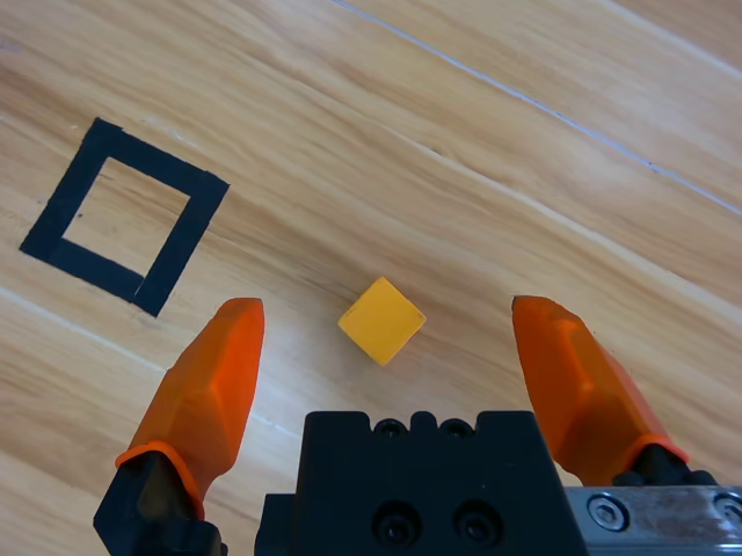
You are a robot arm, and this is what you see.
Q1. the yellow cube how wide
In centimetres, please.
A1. roughly 3.8 centimeters

